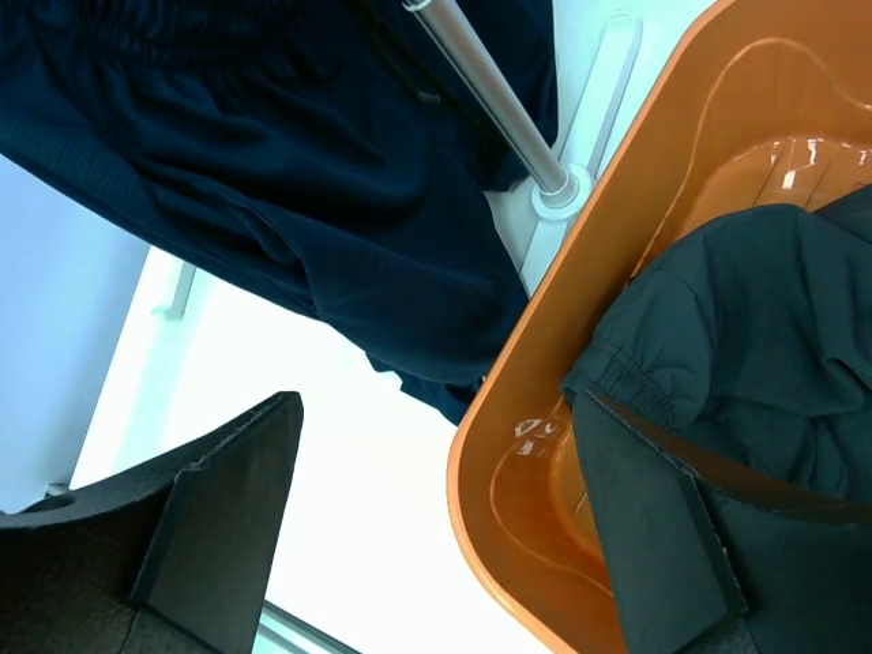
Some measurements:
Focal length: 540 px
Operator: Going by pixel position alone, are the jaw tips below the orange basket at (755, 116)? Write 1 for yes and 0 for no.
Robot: 1.
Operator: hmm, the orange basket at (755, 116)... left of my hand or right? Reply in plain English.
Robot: The answer is right.
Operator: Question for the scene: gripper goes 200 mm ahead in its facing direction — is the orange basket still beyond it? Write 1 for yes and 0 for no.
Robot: 1
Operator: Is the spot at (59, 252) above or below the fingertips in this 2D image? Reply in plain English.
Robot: In the 2D image, the spot at (59, 252) is above the fingertips.
